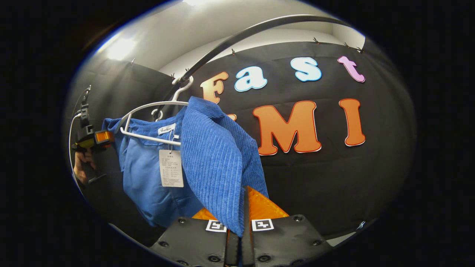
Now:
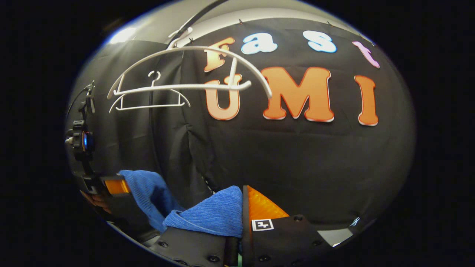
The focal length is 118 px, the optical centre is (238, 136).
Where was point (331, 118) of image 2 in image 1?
[319, 148]
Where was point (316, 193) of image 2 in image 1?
[314, 214]
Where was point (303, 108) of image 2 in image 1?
[292, 142]
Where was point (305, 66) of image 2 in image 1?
[292, 102]
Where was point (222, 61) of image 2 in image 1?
[218, 98]
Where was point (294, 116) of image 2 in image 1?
[285, 151]
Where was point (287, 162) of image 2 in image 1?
[282, 192]
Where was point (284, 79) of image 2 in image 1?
[274, 118]
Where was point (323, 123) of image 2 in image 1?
[311, 153]
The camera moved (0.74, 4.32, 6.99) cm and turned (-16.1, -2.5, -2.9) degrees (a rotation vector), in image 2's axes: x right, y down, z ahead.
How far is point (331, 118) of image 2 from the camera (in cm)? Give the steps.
In image 1: (319, 148)
Lens distortion: too large to triangulate
Estimated depth ≈ 42.6 cm
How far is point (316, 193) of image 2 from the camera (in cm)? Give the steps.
In image 1: (314, 214)
Lens distortion: too large to triangulate
Estimated depth ≈ 50.1 cm
